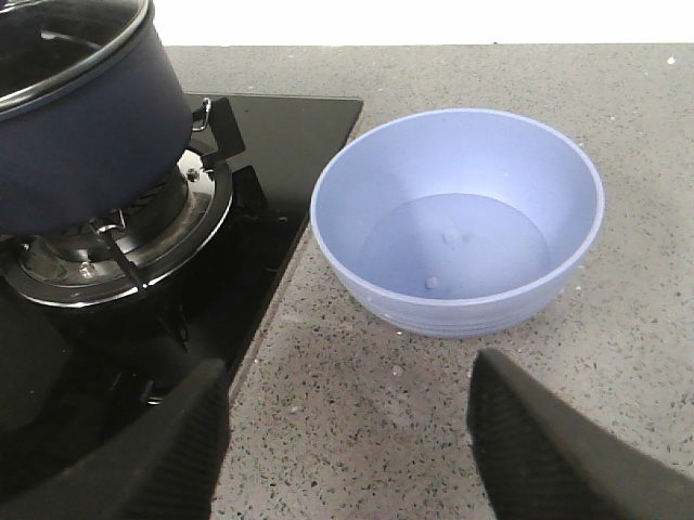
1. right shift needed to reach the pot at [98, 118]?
no
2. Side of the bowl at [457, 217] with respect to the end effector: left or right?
right
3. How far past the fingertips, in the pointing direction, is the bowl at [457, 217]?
231 mm
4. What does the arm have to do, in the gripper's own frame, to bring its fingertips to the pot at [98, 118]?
left 130 mm; up 36 mm; forward 190 mm
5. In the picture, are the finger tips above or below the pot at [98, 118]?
below
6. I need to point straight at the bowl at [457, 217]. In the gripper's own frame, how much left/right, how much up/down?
right 72 mm; down 31 mm
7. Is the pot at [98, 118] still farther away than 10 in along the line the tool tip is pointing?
no
